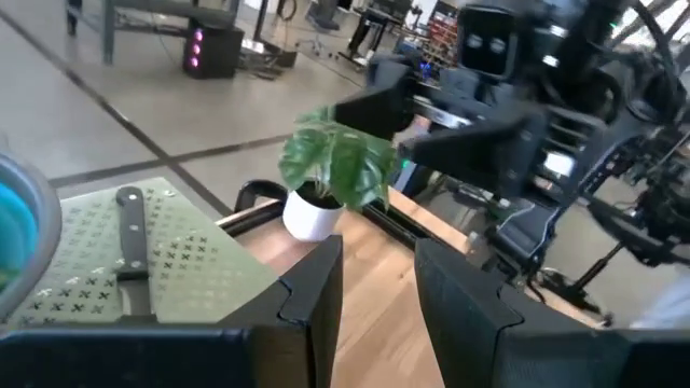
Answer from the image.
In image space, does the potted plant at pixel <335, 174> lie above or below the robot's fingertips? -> Above.
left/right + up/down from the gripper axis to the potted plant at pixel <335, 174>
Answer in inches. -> Left by 1.0 inches, down by 2.9 inches.
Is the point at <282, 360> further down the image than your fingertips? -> Yes.
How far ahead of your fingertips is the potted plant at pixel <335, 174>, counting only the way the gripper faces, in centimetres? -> 34.6 centimetres.
